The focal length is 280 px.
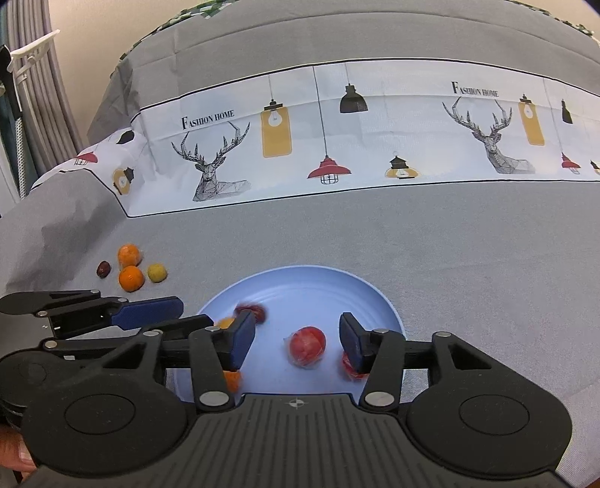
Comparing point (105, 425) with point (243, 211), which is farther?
point (243, 211)

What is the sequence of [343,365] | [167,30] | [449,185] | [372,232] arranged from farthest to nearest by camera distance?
[167,30], [449,185], [372,232], [343,365]

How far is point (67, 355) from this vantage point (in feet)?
0.311

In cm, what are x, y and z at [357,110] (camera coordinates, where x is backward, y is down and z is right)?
(-50.5, -28.6, 12.2)

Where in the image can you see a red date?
(255, 312)

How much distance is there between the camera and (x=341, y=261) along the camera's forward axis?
327mm

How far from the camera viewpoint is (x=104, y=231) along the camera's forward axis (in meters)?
0.455

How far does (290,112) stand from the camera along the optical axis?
53.0 cm

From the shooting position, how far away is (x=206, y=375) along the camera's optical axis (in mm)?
68

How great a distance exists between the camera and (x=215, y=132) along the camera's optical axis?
568mm

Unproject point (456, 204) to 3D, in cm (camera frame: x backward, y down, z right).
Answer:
(-38.1, -7.5, 24.6)

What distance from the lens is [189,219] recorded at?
0.482 meters

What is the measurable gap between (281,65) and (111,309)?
56.3cm

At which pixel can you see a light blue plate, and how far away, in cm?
(300,282), 29.1 cm

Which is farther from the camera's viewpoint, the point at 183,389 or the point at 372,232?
the point at 372,232

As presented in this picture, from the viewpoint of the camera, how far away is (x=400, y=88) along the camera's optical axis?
48.0cm

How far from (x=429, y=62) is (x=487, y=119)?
177mm

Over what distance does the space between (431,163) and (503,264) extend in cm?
28.5

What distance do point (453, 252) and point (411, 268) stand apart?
0.209 ft
